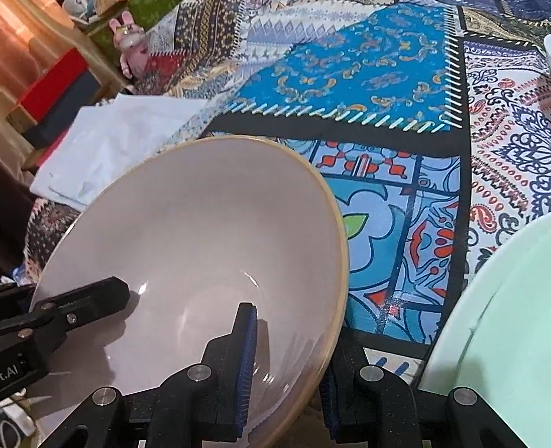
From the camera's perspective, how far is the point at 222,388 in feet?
0.23

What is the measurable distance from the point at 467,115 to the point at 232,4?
29.73 inches

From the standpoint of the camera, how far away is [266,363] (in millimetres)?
116

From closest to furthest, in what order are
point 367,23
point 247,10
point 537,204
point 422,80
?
1. point 537,204
2. point 422,80
3. point 367,23
4. point 247,10

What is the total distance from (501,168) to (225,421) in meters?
0.18

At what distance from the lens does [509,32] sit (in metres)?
0.23

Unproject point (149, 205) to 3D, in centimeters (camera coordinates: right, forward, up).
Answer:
(-6.9, 16.2, 1.1)

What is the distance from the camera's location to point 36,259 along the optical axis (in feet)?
1.54

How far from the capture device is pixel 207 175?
0.15 m

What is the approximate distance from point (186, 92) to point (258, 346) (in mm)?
601

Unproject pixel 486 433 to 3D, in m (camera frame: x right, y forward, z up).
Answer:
(0.049, 0.046, -0.047)

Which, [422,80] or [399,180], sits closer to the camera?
[399,180]

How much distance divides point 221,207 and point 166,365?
8.3 centimetres

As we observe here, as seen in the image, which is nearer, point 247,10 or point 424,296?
point 424,296

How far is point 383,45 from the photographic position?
10.16 inches

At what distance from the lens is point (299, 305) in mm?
116

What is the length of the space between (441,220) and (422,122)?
3.34 inches

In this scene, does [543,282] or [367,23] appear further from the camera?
[367,23]

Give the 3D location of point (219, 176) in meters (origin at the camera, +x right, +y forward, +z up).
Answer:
(-0.027, 0.148, 0.023)

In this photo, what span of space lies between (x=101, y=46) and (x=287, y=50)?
1.34 meters

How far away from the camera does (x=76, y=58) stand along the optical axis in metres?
0.72

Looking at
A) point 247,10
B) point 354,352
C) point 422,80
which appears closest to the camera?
point 354,352

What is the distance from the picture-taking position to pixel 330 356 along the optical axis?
72 mm
